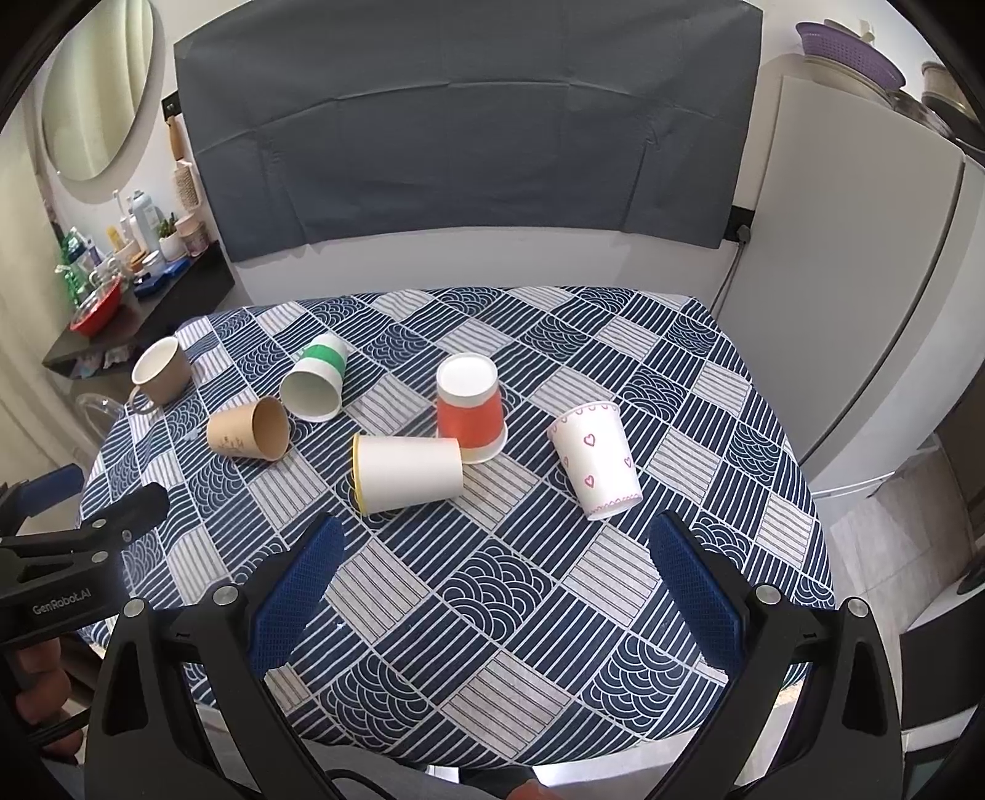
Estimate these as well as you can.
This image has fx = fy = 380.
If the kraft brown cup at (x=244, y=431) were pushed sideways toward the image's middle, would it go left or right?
right
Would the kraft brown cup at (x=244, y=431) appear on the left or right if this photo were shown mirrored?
right
